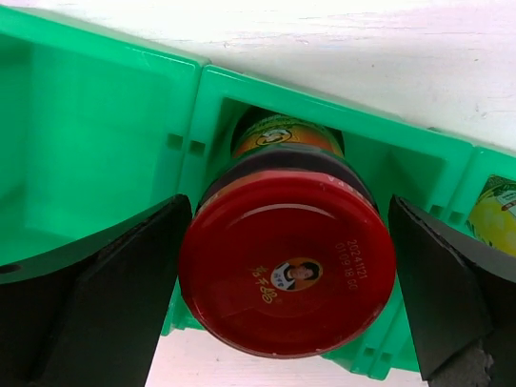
> distance gripper fingertips→the glossy green plastic tray at pixel (x=117, y=124)? Report lengths in cm. Answer in a sentence.
It measures 14.3 centimeters.
> From fingertips to the yellow-labelled sauce bottle at pixel (x=510, y=219), what's the distance? Report lengths in cm. Tell me briefly.
11.9 centimeters away.
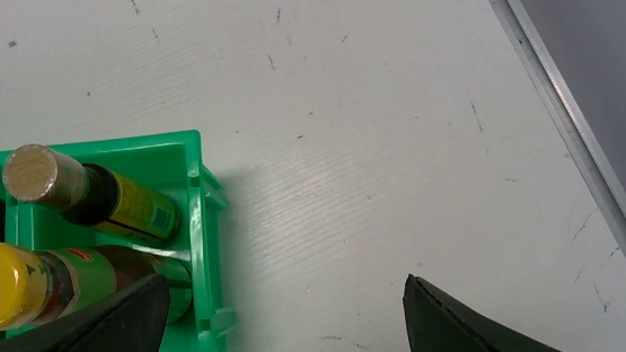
> distance gripper fingertips→the green tray at pixel (x=164, y=160)? Report lengths in cm. Answer in a sentence.
It measures 18.6 centimeters.
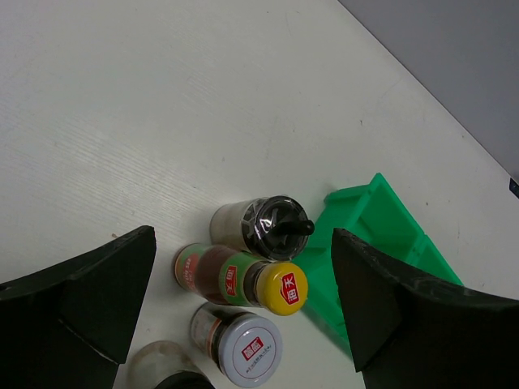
> distance gripper fingertips→the green tray at pixel (x=395, y=226)? Report lengths in cm. Answer in a sentence.
It measures 37.4 centimeters.
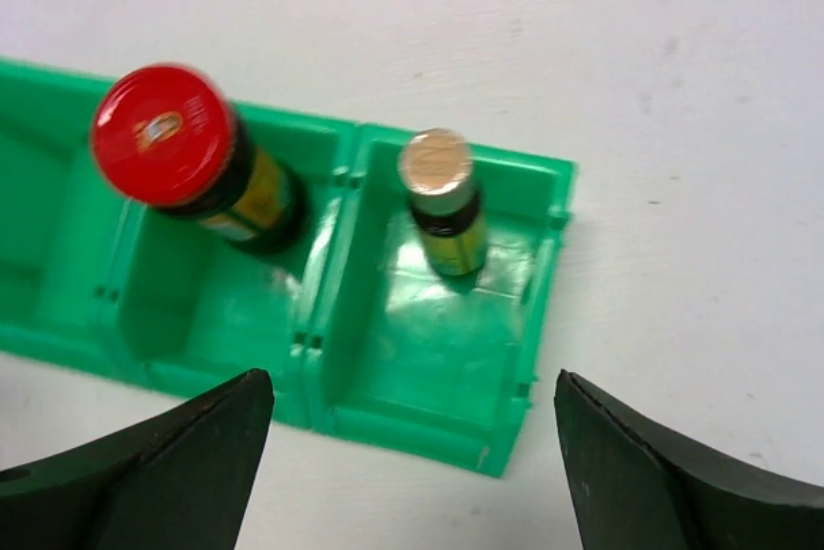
> distance gripper fingertips→the green tray at pixel (x=384, y=352)? Report lengths in cm. Answer in a sentence.
It measures 20.9 centimeters.
